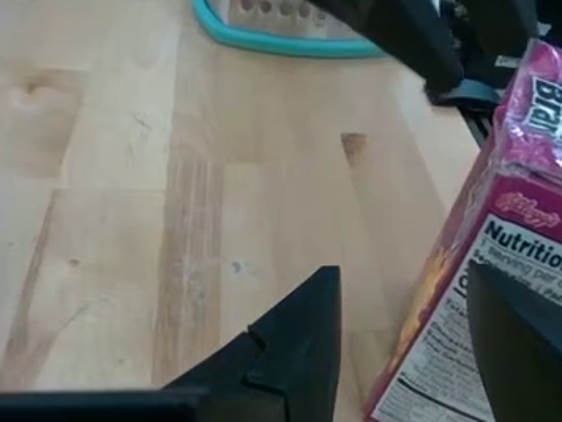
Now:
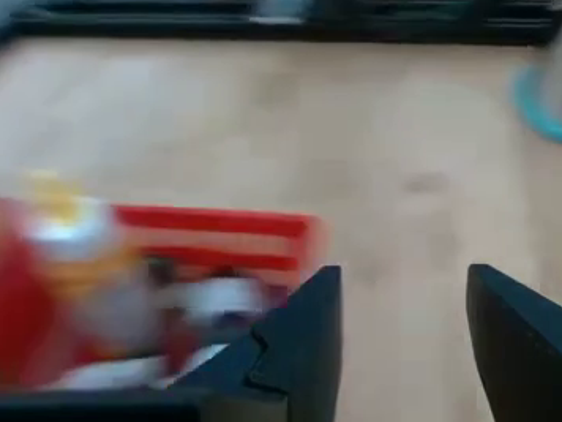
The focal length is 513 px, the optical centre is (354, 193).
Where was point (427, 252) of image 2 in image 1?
[31, 149]
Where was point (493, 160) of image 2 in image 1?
[150, 58]
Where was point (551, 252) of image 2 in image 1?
[196, 148]
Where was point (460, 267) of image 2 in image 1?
[73, 165]
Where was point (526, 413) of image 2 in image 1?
on the gripper
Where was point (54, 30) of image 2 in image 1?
out of view
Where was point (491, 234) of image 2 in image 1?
[127, 131]
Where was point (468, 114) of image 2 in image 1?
[132, 13]
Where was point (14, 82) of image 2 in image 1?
out of view
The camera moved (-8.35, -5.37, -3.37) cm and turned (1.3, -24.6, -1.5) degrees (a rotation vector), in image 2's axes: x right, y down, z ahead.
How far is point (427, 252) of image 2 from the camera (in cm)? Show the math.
Match in image 1: (31, 149)
Lens distortion: small
Without the rotation = (31, 149) rotated by (-1.3, 24.6, 1.5) degrees = (287, 162)
Shift in x = 287 - 427 = -140 px
Pixels from centre = 287 - 354 = -67 px
Depth = (focal length * move right - pixels from centre * move ahead) / shift = (513 * (-8.35) - (-67) * (-3.37)) / (-140) = (-4283.55 - 225.79) / (-140) = -4509.34 / (-140) = 32.2 cm
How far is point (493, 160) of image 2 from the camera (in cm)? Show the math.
Match in image 1: (150, 58)
Lens distortion: small
Without the rotation = (150, 58) rotated by (-1.3, 24.6, 1.5) degrees = (384, 77)
Shift in x = 384 - 493 = -109 px
Pixels from centre = 384 - 354 = 30 px
Depth = (focal length * move right - pixels from centre * move ahead) / shift = (513 * (-8.35) - 30 * (-3.37)) / (-109) = (-4283.55 - (-101.1)) / (-109) = -4182.45 / (-109) = 38.4 cm
